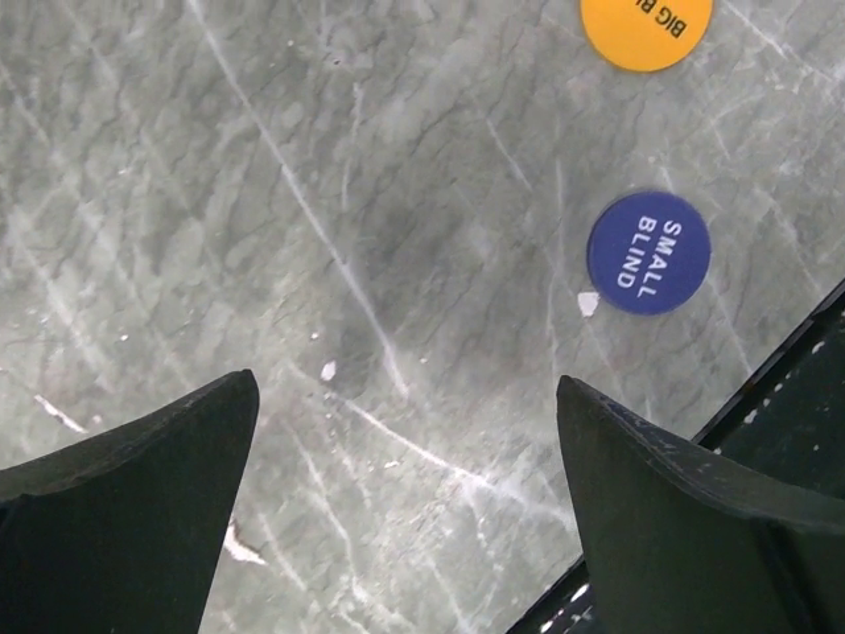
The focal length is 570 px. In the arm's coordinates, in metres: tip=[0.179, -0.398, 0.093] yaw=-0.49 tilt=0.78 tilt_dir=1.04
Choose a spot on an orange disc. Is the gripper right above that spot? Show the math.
Orange disc: pixel (646, 27)
Going straight down, the gripper lands at: (403, 342)
Gap right in the picture ≈ 0.088 m
Gap up in the picture ≈ 0.118 m
Picture right, in the arm's axes = (cos(yaw), sin(yaw)) = (cos(-0.49), sin(-0.49)) = (0.882, -0.471)
Picture up, in the arm's axes = (-sin(yaw), cos(yaw)) = (0.471, 0.882)
Move = gap right · picture right + gap up · picture up = 0.088 · (0.882, -0.471) + 0.118 · (0.471, 0.882) = (0.133, 0.063) m
Target = tip + move = (0.179, -0.398) + (0.133, 0.063) = (0.312, -0.335) m
Length of the move = √(0.133² + 0.063²) = 0.147 m
Lined up (within 0.02 m)? 0.147 ≥ 0.02, so no
